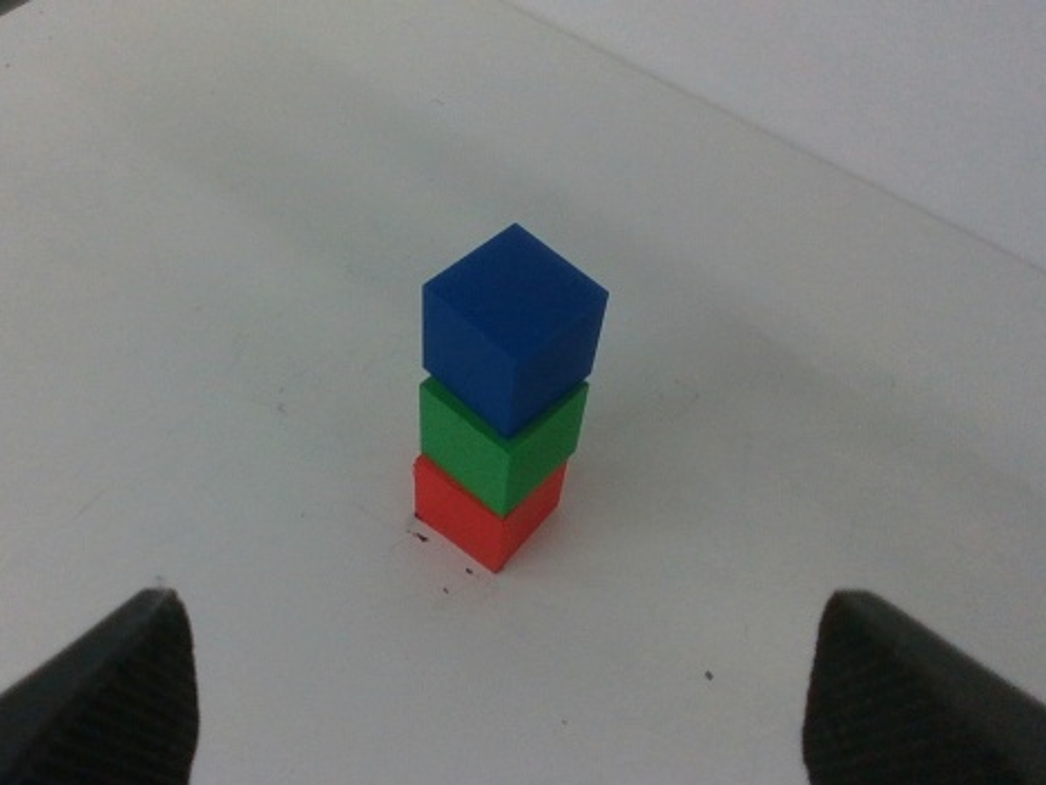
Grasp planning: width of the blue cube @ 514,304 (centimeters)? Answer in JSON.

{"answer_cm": 6.7}

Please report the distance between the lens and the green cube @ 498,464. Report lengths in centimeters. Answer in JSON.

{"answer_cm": 39.5}

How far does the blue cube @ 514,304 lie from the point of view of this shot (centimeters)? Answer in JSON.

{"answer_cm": 36.4}

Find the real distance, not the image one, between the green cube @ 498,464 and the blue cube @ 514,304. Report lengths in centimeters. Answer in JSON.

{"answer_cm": 6.8}

